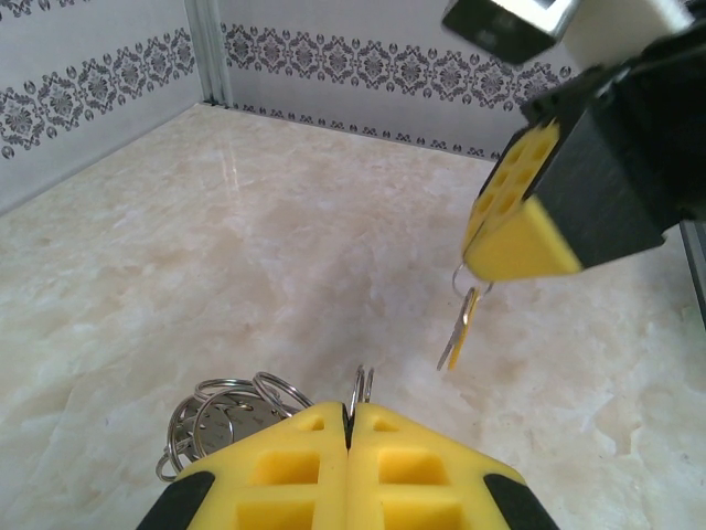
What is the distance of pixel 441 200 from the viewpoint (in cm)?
51.4

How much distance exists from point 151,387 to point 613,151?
322 mm

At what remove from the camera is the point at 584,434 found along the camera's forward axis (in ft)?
0.973

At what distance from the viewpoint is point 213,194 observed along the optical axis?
1.701 feet

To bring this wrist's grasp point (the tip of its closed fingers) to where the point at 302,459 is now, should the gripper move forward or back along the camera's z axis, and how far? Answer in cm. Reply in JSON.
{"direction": "back", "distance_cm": 2.1}

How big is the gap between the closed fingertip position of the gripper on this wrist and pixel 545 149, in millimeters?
132

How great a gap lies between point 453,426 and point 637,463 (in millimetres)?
119

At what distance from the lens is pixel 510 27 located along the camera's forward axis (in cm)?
16.4

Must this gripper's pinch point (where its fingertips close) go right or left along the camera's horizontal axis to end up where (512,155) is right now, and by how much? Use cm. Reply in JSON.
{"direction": "right", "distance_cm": 7.2}

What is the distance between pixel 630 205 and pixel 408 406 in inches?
8.17

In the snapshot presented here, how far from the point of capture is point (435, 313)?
0.380 metres

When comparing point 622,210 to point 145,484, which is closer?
point 622,210

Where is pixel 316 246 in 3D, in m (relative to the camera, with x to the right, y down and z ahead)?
(-0.030, -0.022, 0.447)

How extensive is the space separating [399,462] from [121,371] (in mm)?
321

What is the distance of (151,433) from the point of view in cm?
29.6

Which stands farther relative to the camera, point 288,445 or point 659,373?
point 659,373

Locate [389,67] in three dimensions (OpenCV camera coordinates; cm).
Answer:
(6.7, -30.4, 65.6)

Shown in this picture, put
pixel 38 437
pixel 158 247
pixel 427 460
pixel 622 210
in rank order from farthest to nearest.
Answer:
pixel 158 247 > pixel 38 437 > pixel 622 210 > pixel 427 460

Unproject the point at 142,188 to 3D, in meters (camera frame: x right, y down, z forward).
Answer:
(-0.249, -0.099, 0.530)

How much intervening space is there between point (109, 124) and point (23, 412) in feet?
1.500

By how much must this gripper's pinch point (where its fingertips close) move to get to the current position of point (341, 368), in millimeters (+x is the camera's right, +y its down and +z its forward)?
(-4, 43, 243)

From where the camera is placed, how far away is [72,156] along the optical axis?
1.909 feet

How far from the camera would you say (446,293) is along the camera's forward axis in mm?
400

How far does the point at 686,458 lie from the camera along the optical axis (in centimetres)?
28.4

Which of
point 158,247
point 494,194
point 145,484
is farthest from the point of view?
point 158,247

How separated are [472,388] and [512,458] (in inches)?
2.19

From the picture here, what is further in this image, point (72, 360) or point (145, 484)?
point (72, 360)
